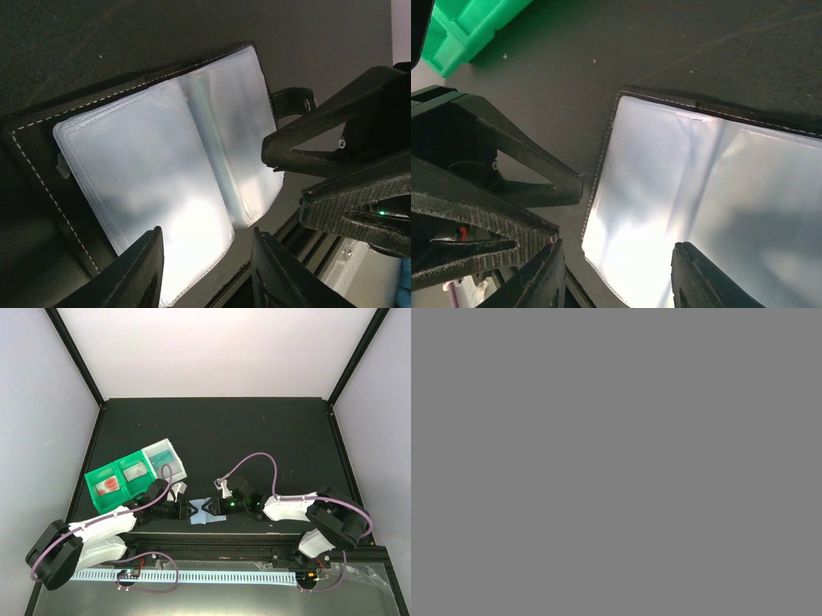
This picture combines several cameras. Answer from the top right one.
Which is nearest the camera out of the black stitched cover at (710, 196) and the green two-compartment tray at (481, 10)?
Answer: black stitched cover
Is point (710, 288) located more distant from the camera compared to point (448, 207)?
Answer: no
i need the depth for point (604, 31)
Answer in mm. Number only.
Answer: 186
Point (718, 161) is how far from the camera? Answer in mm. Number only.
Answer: 124
